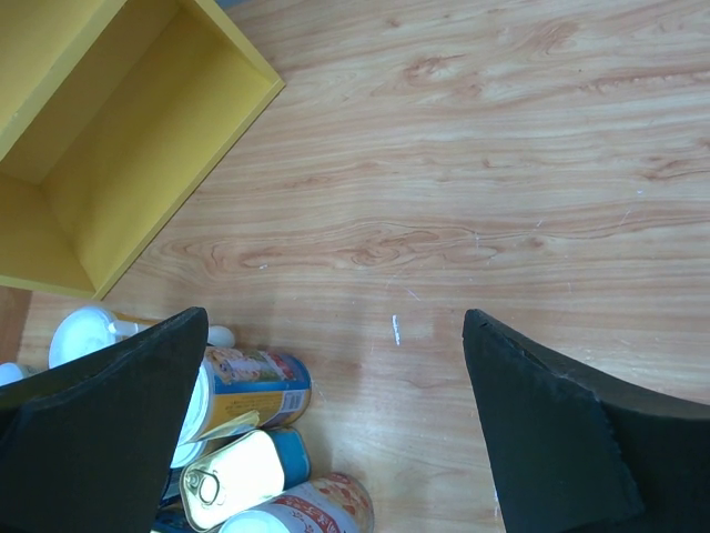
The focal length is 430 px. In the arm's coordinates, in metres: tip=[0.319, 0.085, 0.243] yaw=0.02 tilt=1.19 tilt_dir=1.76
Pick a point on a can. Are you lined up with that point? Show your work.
Can: pixel (237, 383)
Going straight down, the gripper lands at: (448, 362)
Offset right in the image ≈ -0.126 m
Offset up in the image ≈ -0.018 m
Image right, in the arm's axes = (cos(yaw), sin(yaw)) = (cos(0.02), sin(0.02)) = (1.000, 0.020)
Image up, in the arm's axes = (-sin(yaw), cos(yaw)) = (-0.020, 1.000)
Move = offset right × image right + offset up × image up = -0.126 × (1.000, 0.020) + (-0.018) × (-0.020, 1.000) = (-0.126, -0.021) m
Target = tip + move = (0.319, 0.085) + (-0.126, -0.021) = (0.193, 0.064) m
Length of the move = √((-0.126)² + (-0.021)²) = 0.128 m
Lined up (within 0.02 m)? 0.128 ≥ 0.02, so no
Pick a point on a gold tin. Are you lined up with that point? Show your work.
Gold tin: pixel (240, 476)
Going straight down, the gripper lands at: (448, 362)
Offset right in the image ≈ -0.165 m
Offset up in the image ≈ -0.091 m
Image right, in the arm's axes = (cos(yaw), sin(yaw)) = (cos(0.02), sin(0.02)) = (1.000, 0.020)
Image up, in the arm's axes = (-sin(yaw), cos(yaw)) = (-0.020, 1.000)
Move = offset right × image right + offset up × image up = -0.165 × (1.000, 0.020) + (-0.091) × (-0.020, 1.000) = (-0.163, -0.094) m
Target = tip + move = (0.319, 0.085) + (-0.163, -0.094) = (0.156, -0.009) m
Length of the move = √((-0.163)² + (-0.094)²) = 0.188 m
Lined up (within 0.02 m)? 0.188 ≥ 0.02, so no
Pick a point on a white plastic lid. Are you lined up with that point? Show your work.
White plastic lid: pixel (82, 333)
Going straight down, the gripper lands at: (448, 362)
Offset right in the image ≈ -0.247 m
Offset up in the image ≈ 0.017 m
Image right, in the arm's axes = (cos(yaw), sin(yaw)) = (cos(0.02), sin(0.02)) = (1.000, 0.020)
Image up, in the arm's axes = (-sin(yaw), cos(yaw)) = (-0.020, 1.000)
Move = offset right × image right + offset up × image up = -0.247 × (1.000, 0.020) + 0.017 × (-0.020, 1.000) = (-0.247, 0.012) m
Target = tip + move = (0.319, 0.085) + (-0.247, 0.012) = (0.072, 0.097) m
Length of the move = √((-0.247)² + 0.012²) = 0.247 m
Lined up (within 0.02 m)? 0.247 ≥ 0.02, so no
